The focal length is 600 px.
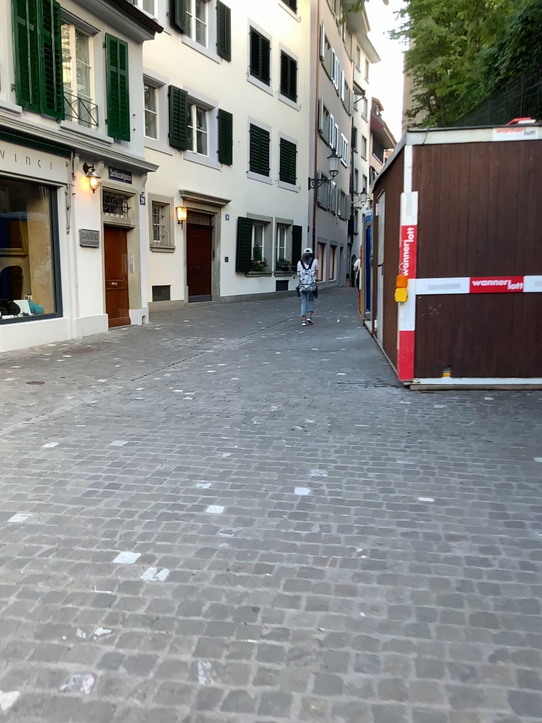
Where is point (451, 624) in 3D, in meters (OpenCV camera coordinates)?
(0.63, 0.94, 2.09)

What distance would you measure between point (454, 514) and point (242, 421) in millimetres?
2184

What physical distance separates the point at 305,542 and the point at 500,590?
0.84 m

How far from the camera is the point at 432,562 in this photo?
252 centimetres

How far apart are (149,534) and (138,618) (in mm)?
706

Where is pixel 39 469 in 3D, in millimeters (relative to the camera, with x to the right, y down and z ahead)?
(-1448, 724, 3775)

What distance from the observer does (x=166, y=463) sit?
3857mm

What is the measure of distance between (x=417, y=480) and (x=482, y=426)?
4.29 ft

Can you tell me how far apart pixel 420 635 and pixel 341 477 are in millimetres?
1516

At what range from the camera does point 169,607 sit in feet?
7.32

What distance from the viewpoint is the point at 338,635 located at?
2.04 meters

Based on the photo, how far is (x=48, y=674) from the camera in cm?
186

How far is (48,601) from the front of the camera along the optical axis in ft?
7.50

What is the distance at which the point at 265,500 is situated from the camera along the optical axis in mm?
3229

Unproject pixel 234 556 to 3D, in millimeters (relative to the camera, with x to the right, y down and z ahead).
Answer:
(-155, 883, 2615)

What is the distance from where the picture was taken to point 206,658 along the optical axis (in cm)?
193

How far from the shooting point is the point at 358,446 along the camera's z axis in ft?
13.5
